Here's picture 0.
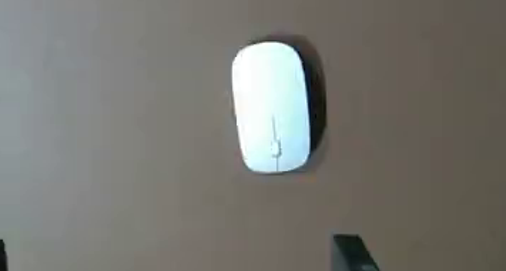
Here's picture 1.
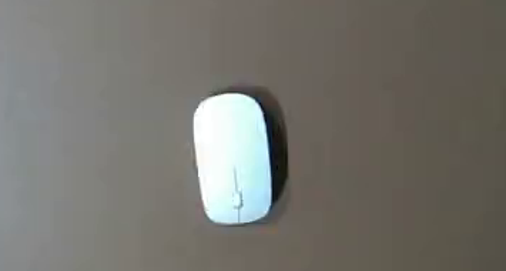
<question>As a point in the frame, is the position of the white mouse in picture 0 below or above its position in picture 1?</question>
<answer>Above</answer>
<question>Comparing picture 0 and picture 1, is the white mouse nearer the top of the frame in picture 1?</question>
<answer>No</answer>
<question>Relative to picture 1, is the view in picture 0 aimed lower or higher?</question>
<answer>Lower</answer>
